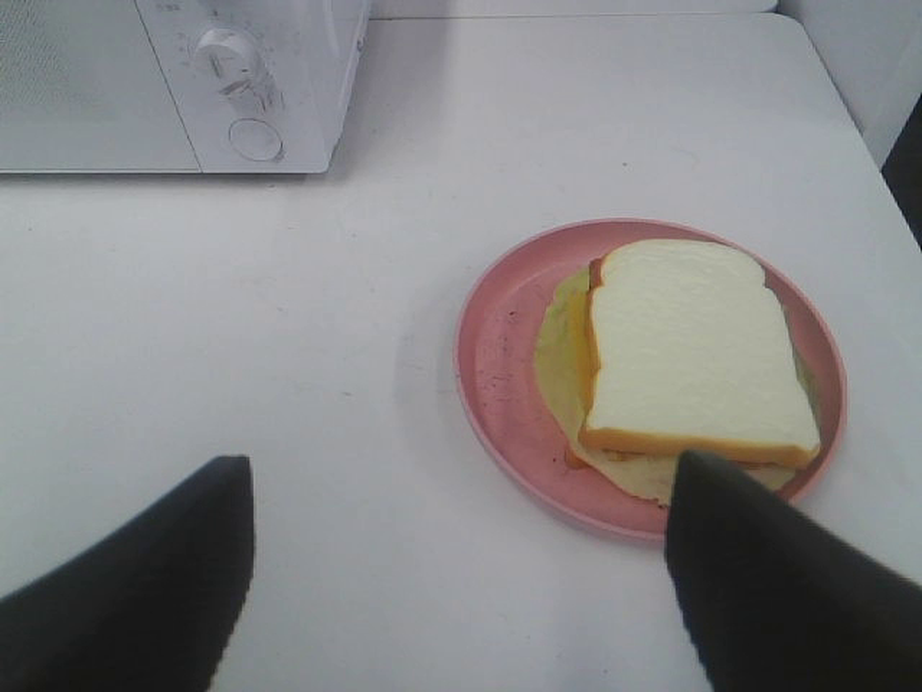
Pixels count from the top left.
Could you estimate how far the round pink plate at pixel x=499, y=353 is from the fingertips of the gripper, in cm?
Straight-line range from the fingertips to the round pink plate at pixel x=499, y=353: 31.1 cm.
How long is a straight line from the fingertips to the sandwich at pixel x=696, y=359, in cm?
The gap between the jaw tips and the sandwich at pixel x=696, y=359 is about 27.3 cm.
